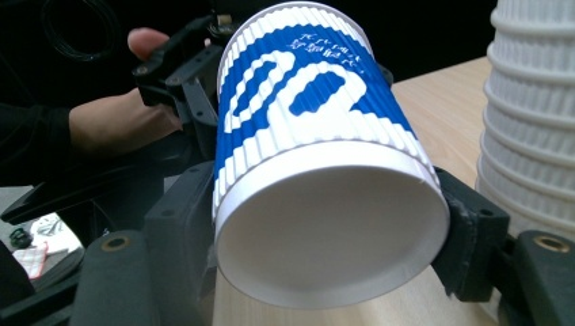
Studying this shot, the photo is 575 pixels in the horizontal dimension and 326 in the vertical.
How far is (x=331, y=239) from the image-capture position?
73 millimetres

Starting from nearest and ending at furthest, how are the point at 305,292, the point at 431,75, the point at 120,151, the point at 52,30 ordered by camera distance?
the point at 305,292
the point at 120,151
the point at 431,75
the point at 52,30

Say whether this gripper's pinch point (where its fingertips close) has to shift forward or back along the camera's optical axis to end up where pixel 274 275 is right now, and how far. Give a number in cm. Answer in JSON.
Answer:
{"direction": "back", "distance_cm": 3.3}

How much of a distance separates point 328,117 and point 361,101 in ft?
0.035

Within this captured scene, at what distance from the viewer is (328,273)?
8.2 cm

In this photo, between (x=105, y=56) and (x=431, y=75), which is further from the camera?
(x=105, y=56)

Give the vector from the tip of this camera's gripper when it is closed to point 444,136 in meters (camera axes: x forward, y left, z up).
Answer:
(0.235, -0.177, 0.037)

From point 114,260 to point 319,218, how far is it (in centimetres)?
4.2

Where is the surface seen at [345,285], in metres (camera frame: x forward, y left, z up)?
(0.087, -0.017, -0.036)

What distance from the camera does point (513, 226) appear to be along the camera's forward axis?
0.445ft

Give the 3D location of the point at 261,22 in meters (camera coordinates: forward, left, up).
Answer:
(0.097, 0.009, 0.046)

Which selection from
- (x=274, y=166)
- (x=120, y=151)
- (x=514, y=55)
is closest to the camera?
(x=274, y=166)

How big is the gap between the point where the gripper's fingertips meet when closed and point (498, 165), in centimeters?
8.9

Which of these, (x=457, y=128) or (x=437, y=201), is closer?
(x=437, y=201)

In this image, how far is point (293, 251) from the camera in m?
0.074

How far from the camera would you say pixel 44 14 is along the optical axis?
112.2cm

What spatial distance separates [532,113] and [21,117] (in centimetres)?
50.3

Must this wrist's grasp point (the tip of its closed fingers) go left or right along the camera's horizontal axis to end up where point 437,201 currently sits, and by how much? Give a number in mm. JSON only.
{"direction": "right", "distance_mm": 25}

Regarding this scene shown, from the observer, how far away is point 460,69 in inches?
19.26

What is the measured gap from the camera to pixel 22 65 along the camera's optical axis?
3.964ft

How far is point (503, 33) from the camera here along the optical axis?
11.4cm

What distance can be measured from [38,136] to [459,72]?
0.623 meters

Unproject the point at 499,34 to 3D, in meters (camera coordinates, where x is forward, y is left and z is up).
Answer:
(0.118, -0.086, 0.052)

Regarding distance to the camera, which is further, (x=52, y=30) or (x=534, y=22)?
(x=52, y=30)

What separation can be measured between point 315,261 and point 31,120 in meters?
0.454

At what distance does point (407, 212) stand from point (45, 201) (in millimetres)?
480

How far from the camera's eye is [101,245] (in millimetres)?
59
